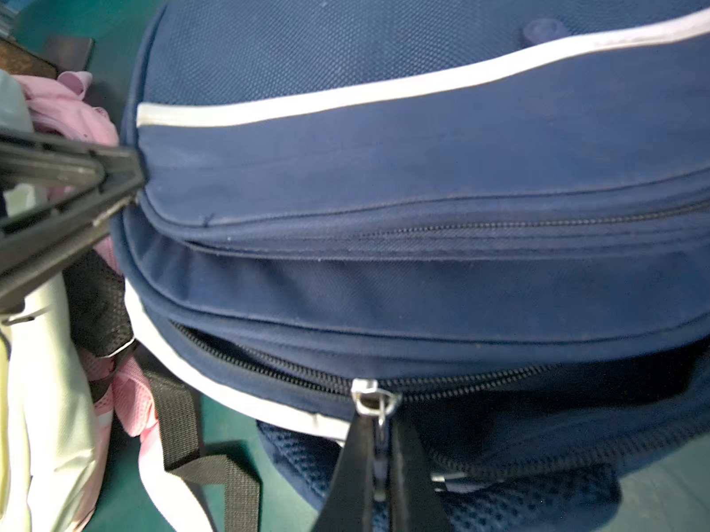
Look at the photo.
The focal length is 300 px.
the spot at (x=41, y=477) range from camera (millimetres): 210
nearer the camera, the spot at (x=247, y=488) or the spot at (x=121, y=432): spot at (x=247, y=488)
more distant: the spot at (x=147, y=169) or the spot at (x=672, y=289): spot at (x=147, y=169)
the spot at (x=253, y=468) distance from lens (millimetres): 229
